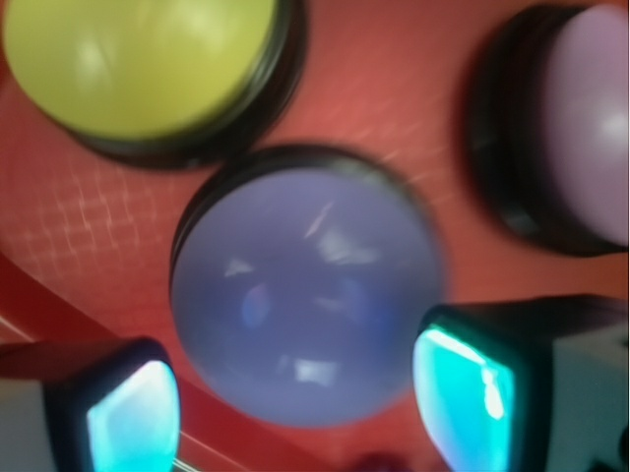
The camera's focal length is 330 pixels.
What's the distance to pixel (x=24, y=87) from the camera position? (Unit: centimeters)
6.8 cm

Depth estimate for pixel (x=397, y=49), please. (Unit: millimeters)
98 mm

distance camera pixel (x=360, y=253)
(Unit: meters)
0.074 m

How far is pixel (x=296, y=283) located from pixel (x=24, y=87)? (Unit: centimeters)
7.8 cm

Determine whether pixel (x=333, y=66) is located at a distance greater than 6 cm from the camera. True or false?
true

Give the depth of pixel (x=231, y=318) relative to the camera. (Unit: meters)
0.077 m

